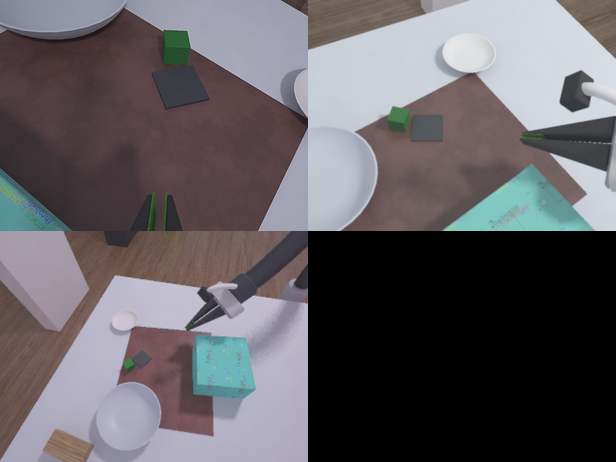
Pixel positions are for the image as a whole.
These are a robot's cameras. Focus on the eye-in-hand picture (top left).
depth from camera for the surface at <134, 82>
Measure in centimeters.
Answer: About 29.0 centimeters.
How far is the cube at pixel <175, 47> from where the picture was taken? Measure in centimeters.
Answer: Approximately 28.5 centimeters.
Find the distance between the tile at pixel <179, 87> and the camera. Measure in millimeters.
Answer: Its depth is about 286 millimeters.
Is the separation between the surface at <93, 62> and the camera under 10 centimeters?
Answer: No.
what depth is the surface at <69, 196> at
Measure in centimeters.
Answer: 21.8 centimeters from the camera.
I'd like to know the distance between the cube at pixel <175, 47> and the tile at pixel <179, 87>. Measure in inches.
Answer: They're about 1.8 inches apart.
